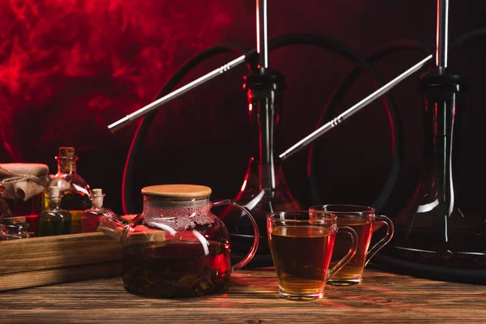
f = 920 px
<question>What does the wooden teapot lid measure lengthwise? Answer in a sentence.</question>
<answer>A ruler laid along the wooden teapot lid would read about 0.09 metres.</answer>
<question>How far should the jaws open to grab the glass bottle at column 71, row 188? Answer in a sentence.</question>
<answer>A gripper closing on the glass bottle at column 71, row 188 needs an opening of about 0.06 metres.</answer>
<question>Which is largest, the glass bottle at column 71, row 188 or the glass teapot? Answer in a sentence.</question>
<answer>For the glass bottle at column 71, row 188 versus the glass teapot, the larger object is the glass teapot.</answer>
